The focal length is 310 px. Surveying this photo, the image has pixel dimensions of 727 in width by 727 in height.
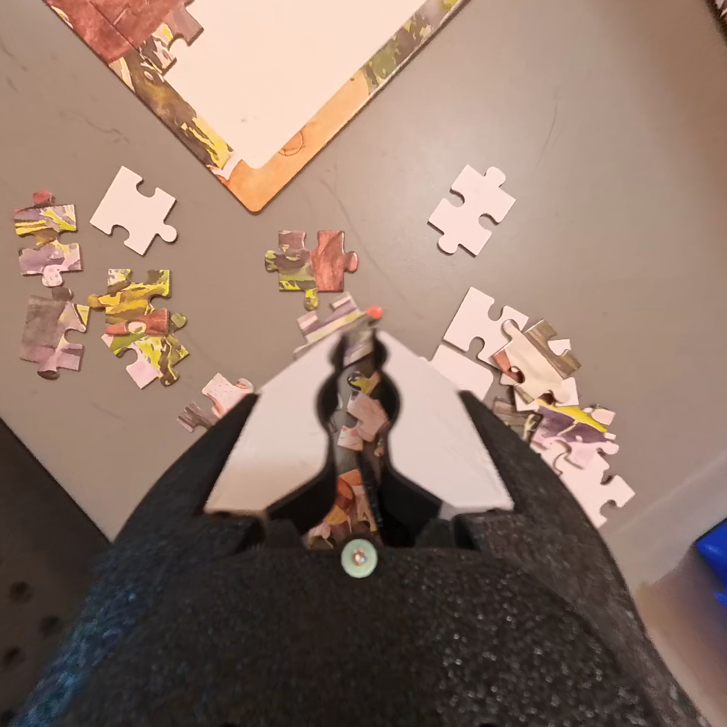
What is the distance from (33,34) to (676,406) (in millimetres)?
384

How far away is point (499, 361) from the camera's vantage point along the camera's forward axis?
15.7 cm

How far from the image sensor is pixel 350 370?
161 millimetres

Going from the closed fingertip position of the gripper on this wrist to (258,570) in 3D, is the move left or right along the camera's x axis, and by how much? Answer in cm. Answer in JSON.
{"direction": "left", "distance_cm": 1.6}

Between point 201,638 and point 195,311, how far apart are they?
0.493ft

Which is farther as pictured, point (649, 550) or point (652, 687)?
point (649, 550)

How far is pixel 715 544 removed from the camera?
6.15 inches

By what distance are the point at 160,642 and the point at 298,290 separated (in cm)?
14.0

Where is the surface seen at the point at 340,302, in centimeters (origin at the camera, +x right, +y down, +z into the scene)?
(-1.2, -3.2, 16.0)

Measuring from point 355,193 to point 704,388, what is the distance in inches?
8.29

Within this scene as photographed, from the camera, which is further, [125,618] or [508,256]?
[508,256]

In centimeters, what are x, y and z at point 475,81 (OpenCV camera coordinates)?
(5.7, -14.5, 15.6)

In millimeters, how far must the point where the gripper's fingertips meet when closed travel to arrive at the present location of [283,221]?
72

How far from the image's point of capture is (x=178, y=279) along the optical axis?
0.160m

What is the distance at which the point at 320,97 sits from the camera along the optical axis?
156mm

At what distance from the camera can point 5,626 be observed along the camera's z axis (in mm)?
143

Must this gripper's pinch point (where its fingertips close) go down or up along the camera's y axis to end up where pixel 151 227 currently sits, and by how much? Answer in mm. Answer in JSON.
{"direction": "up", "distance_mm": 55}

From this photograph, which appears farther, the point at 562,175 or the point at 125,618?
the point at 562,175

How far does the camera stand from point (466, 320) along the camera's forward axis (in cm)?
16.0

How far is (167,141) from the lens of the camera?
0.157 metres

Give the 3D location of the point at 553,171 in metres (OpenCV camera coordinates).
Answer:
(0.098, -0.099, 0.158)

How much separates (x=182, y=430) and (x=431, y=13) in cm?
24.8

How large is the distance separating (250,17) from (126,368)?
19.0 centimetres

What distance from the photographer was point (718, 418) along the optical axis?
16.2 cm

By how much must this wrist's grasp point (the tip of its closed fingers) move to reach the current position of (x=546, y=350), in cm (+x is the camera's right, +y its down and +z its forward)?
(9.6, 0.8, 0.7)
